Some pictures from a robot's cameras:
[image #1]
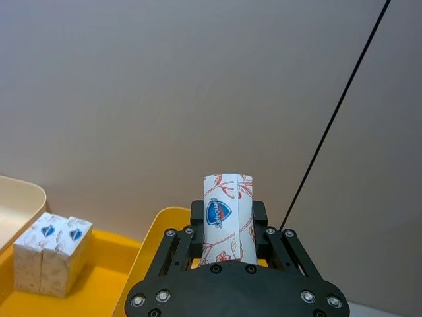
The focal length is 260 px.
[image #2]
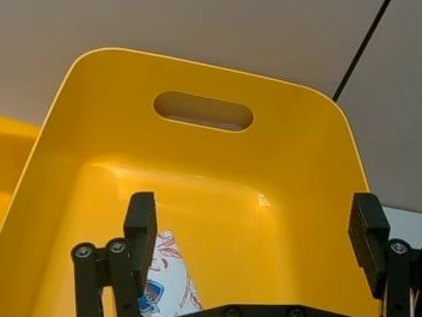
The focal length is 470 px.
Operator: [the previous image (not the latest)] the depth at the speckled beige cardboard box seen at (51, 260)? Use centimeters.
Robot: 32.7
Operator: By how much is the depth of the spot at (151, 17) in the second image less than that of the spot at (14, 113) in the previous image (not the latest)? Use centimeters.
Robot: 6.2
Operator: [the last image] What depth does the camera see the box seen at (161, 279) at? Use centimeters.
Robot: 24.4
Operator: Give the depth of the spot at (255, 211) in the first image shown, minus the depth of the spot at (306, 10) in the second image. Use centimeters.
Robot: -14.6
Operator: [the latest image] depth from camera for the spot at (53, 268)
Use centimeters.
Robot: 34.0
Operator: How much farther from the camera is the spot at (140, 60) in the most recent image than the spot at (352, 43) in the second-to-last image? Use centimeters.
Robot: 5.9
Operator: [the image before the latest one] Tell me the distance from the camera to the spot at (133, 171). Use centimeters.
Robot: 40.4
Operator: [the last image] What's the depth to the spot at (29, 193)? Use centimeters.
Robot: 26.2
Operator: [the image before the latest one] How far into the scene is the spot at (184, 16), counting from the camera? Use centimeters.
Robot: 29.2
